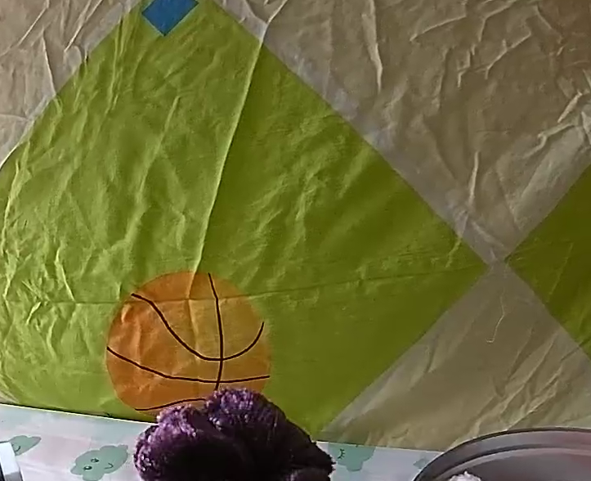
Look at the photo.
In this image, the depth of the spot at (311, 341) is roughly 40cm.
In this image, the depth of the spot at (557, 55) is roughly 36cm.
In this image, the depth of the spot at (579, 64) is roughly 36cm.
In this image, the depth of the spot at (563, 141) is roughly 36cm.
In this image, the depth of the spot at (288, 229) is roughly 38cm.
